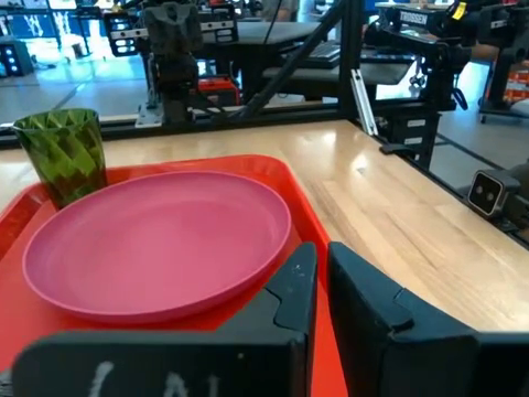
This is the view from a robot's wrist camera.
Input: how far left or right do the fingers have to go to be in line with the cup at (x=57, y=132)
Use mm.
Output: Left 269 mm.
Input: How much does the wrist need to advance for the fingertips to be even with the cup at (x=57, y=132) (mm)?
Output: About 298 mm.
